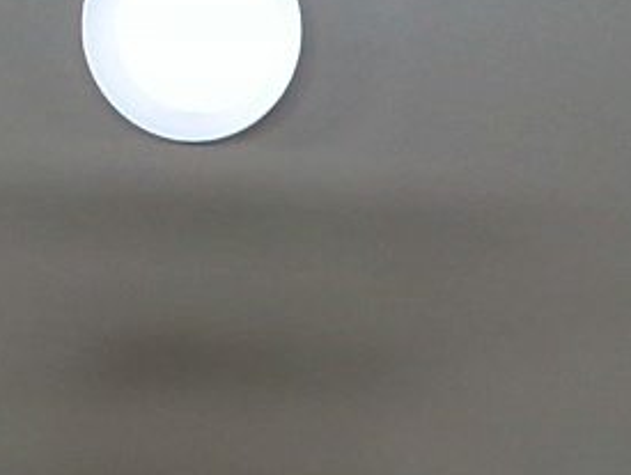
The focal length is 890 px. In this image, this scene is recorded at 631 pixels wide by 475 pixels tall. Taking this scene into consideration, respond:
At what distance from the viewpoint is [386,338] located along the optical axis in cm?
57.6

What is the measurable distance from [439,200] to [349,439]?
0.17m

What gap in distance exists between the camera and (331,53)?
532mm

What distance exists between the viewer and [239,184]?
0.55 metres

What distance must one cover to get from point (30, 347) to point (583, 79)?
0.38 metres

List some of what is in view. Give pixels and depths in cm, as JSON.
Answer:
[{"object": "white bowl", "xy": [193, 28], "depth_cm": 52.0}]

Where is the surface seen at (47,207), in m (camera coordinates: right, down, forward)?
(-0.168, -0.018, 0.545)

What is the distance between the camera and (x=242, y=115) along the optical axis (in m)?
0.53

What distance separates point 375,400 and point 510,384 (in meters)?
0.09

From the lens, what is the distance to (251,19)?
1.708ft

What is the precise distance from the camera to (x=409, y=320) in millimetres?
574

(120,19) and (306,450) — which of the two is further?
(306,450)

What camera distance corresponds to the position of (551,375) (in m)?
0.59

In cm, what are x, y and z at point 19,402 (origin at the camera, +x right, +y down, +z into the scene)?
(-19.7, 11.0, 57.4)

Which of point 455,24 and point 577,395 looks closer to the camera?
point 455,24

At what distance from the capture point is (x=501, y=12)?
53.1cm

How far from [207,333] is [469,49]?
23.8 centimetres

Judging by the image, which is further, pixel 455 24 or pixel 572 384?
pixel 572 384
